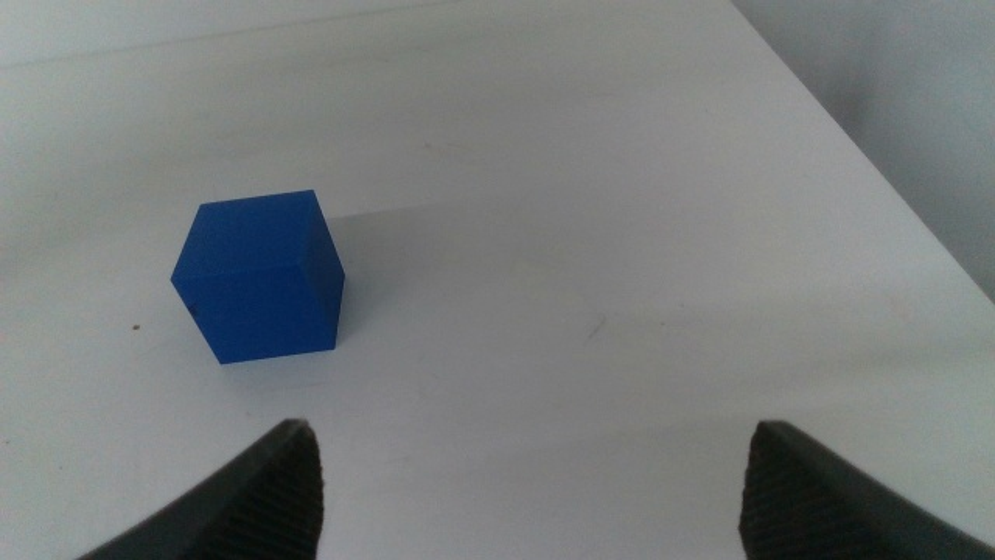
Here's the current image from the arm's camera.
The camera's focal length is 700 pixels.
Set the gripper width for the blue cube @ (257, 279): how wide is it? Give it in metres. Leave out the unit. 0.074
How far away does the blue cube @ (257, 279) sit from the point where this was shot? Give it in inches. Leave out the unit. 11.0
